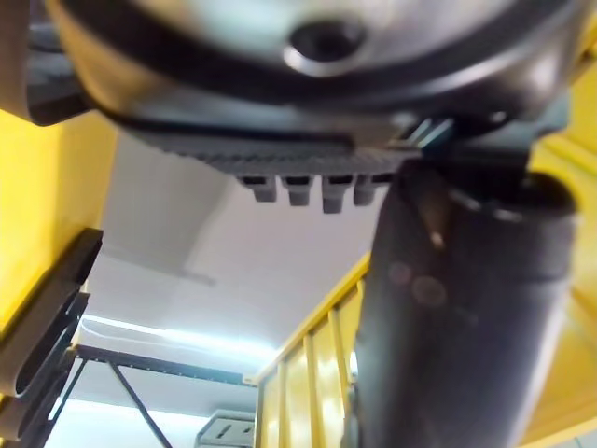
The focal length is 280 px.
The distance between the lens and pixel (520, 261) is 5 cm.
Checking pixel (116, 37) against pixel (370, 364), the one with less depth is pixel (116, 37).
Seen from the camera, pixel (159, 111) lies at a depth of 5 cm.
